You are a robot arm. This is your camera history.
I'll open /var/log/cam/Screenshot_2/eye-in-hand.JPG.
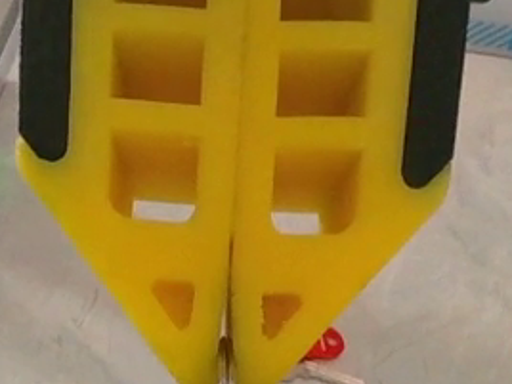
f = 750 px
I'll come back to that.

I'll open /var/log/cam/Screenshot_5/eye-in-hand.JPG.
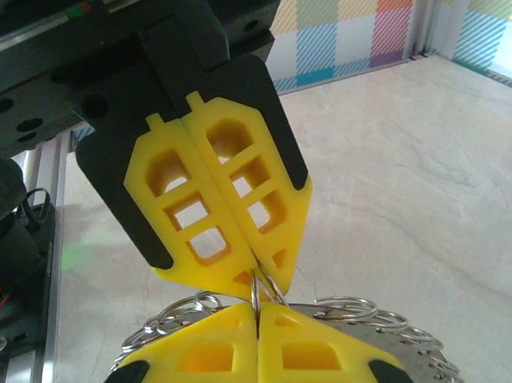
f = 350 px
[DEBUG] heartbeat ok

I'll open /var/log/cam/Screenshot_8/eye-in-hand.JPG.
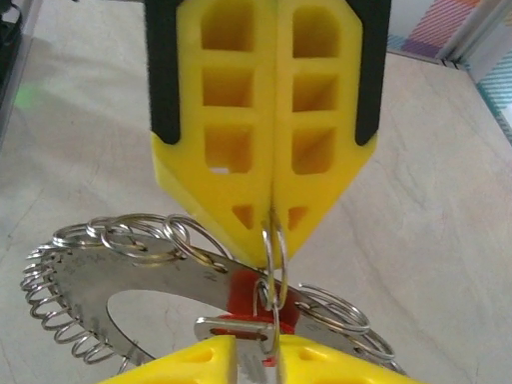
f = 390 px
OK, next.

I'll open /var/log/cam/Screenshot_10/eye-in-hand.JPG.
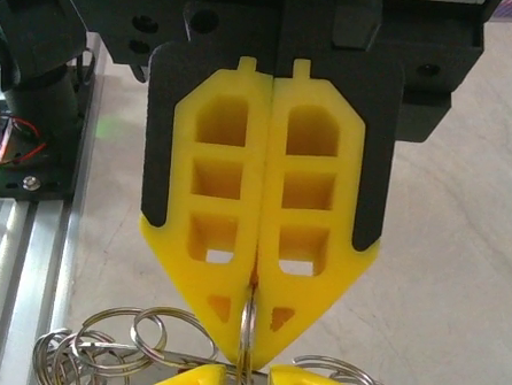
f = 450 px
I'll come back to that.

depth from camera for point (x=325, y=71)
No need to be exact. 92 millimeters
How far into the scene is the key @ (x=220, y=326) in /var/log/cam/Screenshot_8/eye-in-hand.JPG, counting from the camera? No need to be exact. 99 millimeters
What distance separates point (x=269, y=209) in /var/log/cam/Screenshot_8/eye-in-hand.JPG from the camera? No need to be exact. 87 millimeters
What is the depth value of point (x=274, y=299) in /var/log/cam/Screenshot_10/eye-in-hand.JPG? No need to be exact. 95 millimeters
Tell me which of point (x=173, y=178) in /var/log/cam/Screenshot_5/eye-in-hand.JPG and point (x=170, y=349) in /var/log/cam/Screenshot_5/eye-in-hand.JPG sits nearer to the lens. point (x=170, y=349) in /var/log/cam/Screenshot_5/eye-in-hand.JPG
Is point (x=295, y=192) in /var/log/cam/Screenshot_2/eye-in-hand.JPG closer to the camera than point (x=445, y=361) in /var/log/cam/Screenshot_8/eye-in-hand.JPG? yes
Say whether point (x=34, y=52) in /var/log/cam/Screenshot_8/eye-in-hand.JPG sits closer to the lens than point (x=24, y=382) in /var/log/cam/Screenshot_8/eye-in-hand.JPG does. no
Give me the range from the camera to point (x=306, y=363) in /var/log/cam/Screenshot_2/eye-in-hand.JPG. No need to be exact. 374 millimeters
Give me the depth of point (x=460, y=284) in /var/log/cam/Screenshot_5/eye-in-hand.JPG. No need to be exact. 318 millimeters
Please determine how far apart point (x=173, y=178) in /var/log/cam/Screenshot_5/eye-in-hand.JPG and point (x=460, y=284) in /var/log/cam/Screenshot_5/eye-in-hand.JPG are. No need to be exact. 315 millimeters
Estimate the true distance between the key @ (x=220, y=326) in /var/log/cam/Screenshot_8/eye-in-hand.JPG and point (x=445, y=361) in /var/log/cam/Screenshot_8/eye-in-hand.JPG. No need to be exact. 357 millimeters
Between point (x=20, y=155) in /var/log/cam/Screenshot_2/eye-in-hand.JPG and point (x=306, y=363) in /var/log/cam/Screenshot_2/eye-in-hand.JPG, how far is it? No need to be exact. 306 millimeters
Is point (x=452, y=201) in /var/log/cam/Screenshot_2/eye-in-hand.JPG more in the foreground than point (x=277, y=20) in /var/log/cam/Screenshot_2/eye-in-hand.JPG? no
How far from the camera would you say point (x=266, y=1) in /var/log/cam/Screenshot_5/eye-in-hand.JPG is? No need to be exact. 111 millimeters
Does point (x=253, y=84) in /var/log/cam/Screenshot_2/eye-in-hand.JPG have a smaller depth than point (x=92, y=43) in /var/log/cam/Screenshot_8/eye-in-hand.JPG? yes
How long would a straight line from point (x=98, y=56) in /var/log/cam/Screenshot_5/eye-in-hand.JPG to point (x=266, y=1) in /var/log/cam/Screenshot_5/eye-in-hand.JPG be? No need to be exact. 59 millimeters
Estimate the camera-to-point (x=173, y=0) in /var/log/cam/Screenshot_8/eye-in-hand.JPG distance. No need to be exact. 74 millimeters
